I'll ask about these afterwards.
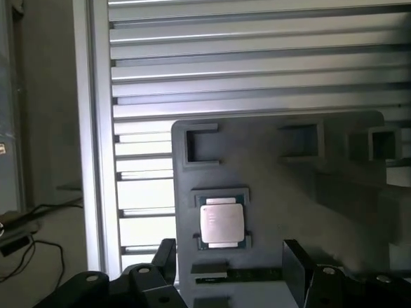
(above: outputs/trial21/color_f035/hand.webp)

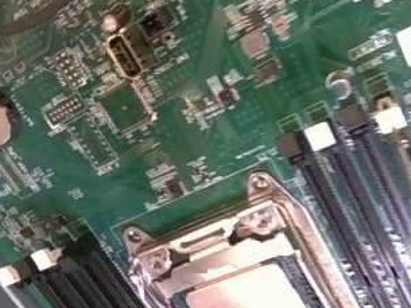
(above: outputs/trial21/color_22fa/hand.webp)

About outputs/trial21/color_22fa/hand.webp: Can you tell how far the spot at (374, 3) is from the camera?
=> Approximately 16.1 centimetres
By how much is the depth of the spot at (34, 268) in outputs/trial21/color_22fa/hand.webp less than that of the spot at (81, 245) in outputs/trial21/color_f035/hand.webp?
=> 91.8 centimetres
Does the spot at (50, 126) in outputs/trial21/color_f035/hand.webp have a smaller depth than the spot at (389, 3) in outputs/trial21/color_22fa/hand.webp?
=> No
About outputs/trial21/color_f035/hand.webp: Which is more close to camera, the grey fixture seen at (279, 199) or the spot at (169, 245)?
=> The spot at (169, 245)
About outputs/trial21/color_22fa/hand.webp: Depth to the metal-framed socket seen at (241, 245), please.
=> Approximately 19.3 centimetres
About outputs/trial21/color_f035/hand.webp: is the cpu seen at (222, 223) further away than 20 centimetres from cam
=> Yes
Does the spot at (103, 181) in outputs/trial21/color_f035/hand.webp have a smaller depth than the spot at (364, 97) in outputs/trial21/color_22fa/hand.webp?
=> No
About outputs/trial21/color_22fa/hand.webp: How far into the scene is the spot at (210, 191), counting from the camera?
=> Approximately 19.6 centimetres
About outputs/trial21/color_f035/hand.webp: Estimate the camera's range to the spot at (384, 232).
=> Approximately 14.9 centimetres
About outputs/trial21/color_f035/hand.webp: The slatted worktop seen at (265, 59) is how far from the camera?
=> Approximately 28.4 centimetres
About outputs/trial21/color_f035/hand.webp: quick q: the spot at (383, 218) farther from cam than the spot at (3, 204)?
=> No
